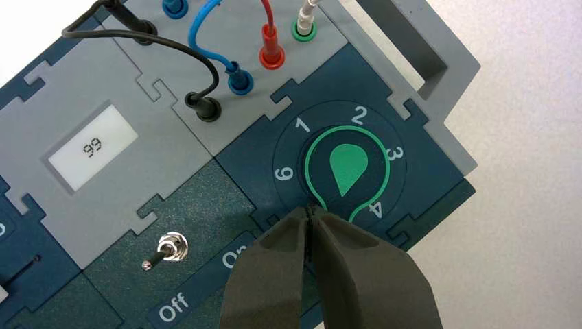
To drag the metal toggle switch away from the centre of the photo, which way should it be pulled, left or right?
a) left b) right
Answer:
a
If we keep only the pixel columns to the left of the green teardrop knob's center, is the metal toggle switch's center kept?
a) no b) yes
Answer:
b
